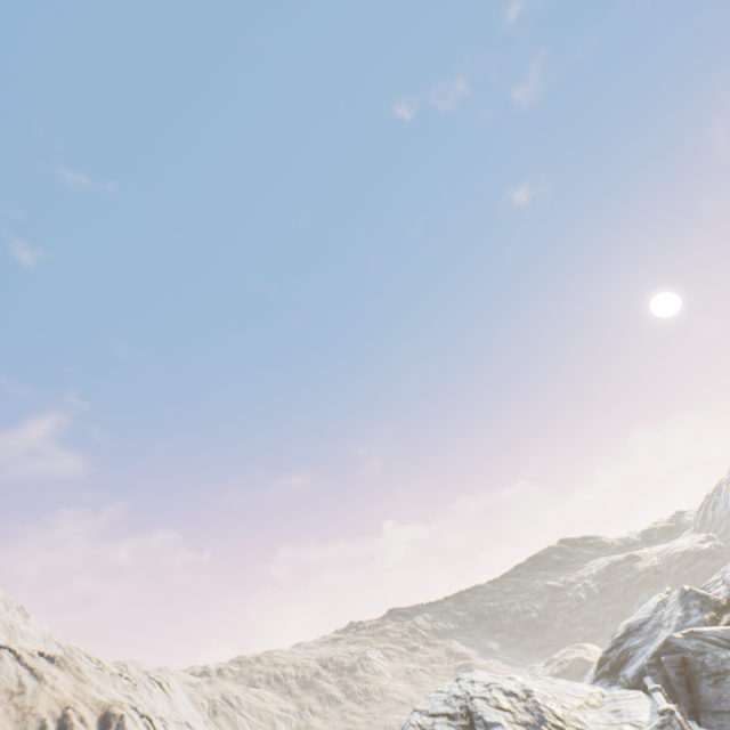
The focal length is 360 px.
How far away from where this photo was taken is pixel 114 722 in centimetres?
3244

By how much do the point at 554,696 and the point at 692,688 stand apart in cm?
821

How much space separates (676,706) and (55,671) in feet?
183

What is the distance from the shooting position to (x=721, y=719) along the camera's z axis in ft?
69.6

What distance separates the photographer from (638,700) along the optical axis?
23.2 meters

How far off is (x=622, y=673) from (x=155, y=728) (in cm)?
4169

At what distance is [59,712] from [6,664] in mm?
9709

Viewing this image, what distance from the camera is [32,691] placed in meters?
34.8

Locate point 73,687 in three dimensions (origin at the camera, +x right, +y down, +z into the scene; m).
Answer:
(-29.64, 32.77, 37.12)

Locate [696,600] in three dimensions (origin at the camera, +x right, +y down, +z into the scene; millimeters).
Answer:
(26851, 19087, 29578)

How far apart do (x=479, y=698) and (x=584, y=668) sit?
225 feet

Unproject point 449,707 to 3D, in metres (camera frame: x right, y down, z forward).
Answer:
(5.67, 22.87, 24.36)

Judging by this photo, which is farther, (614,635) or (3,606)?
(3,606)

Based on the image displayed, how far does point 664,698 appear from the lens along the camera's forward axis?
67.9 ft

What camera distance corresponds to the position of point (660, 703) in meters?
19.0

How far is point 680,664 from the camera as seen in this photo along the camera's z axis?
2367 centimetres

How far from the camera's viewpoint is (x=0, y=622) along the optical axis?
48594mm

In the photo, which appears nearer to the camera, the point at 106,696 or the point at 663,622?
the point at 663,622

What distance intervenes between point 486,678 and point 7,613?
65.9 m

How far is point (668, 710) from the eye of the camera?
1662 cm

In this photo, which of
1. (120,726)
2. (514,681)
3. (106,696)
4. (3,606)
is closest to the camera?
(514,681)

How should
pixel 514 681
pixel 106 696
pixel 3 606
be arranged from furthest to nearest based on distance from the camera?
pixel 3 606
pixel 106 696
pixel 514 681
